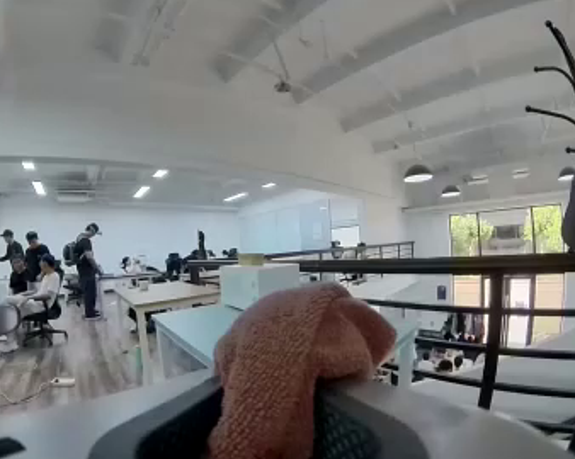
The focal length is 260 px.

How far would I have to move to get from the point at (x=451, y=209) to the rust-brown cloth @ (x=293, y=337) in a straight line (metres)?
7.30
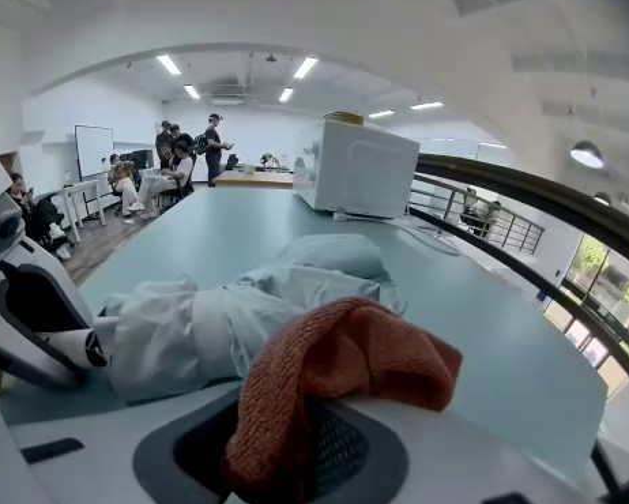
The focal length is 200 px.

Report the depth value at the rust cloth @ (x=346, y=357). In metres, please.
0.09
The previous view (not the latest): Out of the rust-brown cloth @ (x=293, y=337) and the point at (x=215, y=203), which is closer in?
rust-brown cloth @ (x=293, y=337)
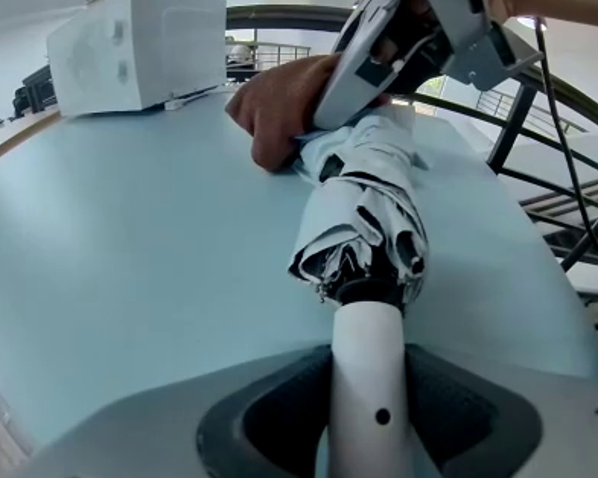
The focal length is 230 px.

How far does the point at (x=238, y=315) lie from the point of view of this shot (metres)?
0.13
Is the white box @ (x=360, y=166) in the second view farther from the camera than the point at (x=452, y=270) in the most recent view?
yes
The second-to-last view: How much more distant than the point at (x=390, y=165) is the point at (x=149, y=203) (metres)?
2.29
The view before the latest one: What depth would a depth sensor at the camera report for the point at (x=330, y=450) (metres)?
0.06
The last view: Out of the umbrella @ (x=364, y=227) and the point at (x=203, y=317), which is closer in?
umbrella @ (x=364, y=227)
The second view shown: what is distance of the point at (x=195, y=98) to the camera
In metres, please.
4.79
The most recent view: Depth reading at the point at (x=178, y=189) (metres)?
0.23
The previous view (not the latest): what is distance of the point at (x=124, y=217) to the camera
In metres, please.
2.81
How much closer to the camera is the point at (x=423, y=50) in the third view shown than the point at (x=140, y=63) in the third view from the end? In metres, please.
2.51
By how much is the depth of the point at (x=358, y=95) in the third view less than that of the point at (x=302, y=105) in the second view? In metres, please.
5.25
